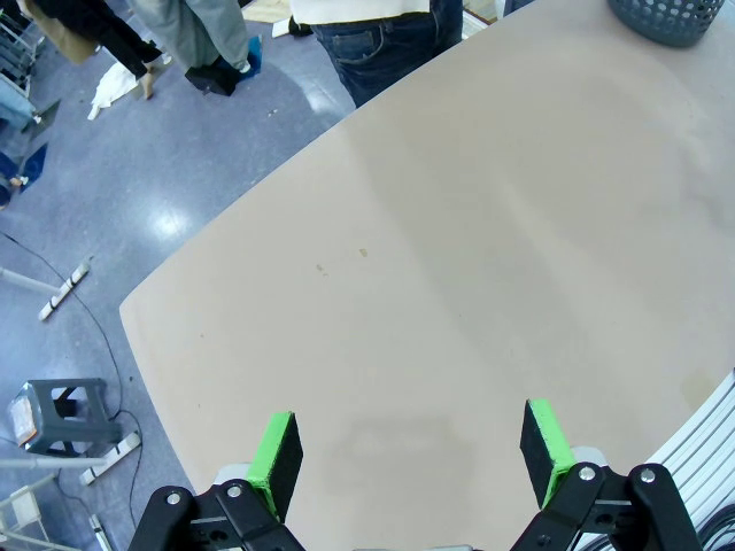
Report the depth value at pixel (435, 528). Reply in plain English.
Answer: Seen from the camera, pixel (435, 528) lies at a depth of 40.0 cm.
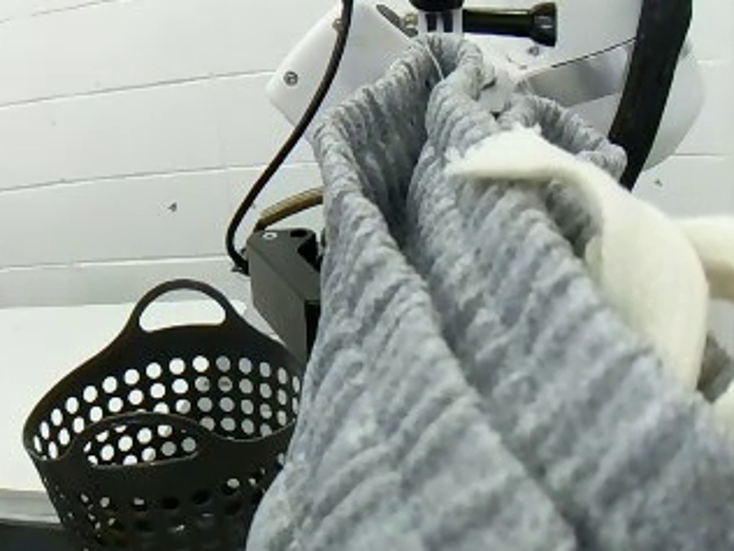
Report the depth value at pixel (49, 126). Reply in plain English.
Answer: Seen from the camera, pixel (49, 126) lies at a depth of 173.3 cm.
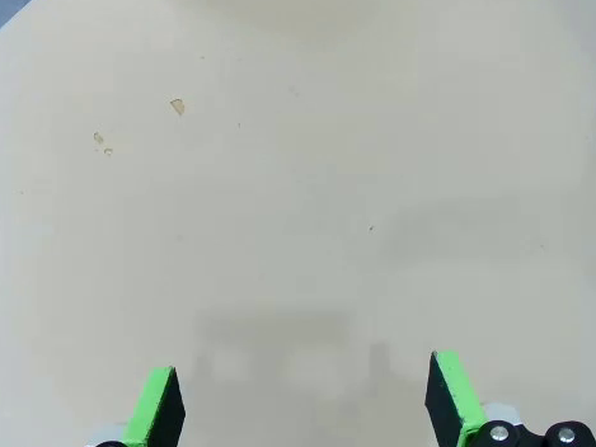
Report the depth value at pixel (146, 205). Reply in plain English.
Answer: Seen from the camera, pixel (146, 205) lies at a depth of 26.5 cm.
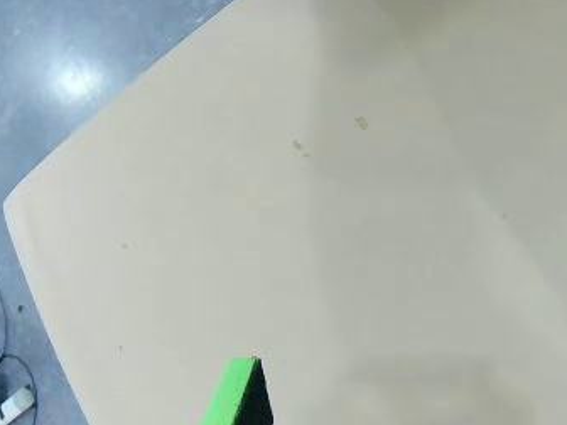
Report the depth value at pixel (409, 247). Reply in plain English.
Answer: Seen from the camera, pixel (409, 247) lies at a depth of 46.3 cm.
